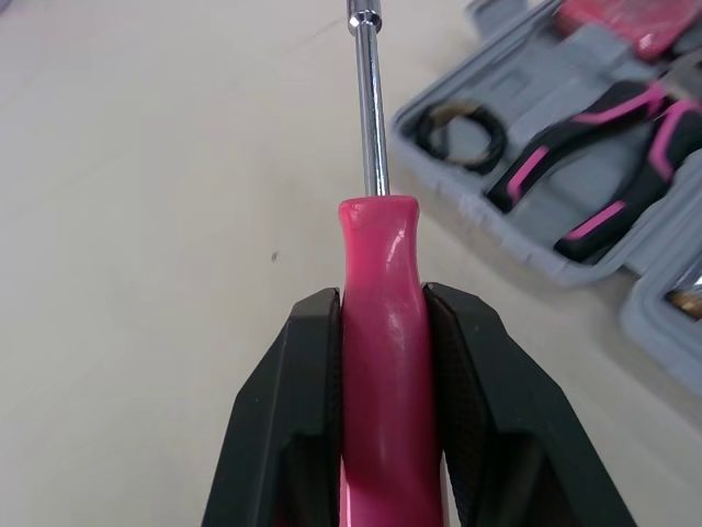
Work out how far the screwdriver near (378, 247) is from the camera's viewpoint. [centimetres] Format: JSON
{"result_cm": 9.1}
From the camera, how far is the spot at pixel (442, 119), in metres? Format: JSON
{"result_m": 0.210}
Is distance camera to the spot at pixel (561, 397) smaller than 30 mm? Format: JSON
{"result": false}
